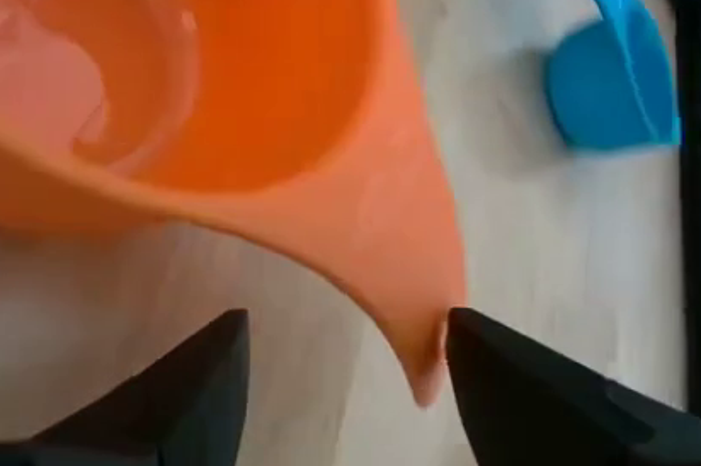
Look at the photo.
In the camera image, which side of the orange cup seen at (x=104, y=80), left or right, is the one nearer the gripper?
right

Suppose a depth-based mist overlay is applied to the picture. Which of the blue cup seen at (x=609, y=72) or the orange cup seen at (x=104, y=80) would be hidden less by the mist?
the orange cup

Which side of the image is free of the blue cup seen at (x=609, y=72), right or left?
left

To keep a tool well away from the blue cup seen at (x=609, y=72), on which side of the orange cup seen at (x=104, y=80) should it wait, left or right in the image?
left

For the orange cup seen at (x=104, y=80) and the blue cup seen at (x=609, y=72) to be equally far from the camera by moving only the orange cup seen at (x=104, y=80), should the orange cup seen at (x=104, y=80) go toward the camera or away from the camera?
away from the camera

